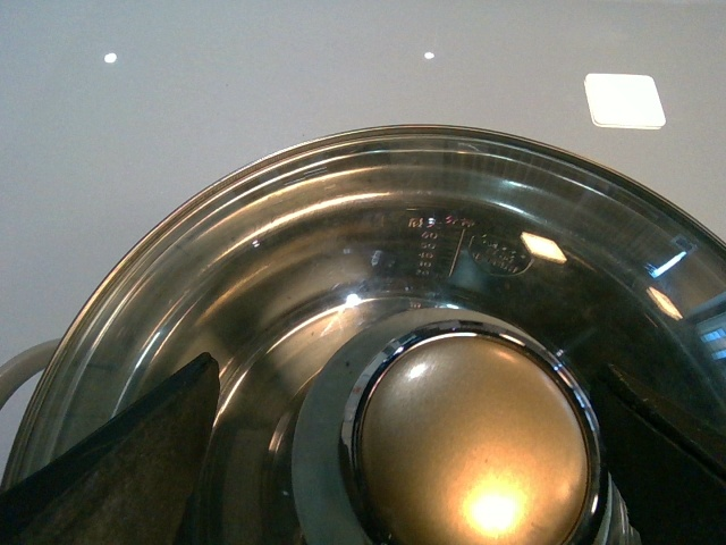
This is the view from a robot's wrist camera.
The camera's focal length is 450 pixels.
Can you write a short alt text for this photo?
A robot gripper's fingers on either side of the knob on a shiny glass lid.
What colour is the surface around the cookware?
Light grey.
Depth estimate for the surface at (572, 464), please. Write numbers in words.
seventy-six millimetres
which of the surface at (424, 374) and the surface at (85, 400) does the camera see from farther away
the surface at (85, 400)
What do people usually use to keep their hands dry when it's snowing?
Waterproof gloves.
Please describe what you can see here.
I'm looking down at a transparent round lid with a large rounded knob, on a pot standing on a pale surface, with my two dark fingers at the edges of the view.
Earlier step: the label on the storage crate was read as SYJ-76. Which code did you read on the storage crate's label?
SYJ-76
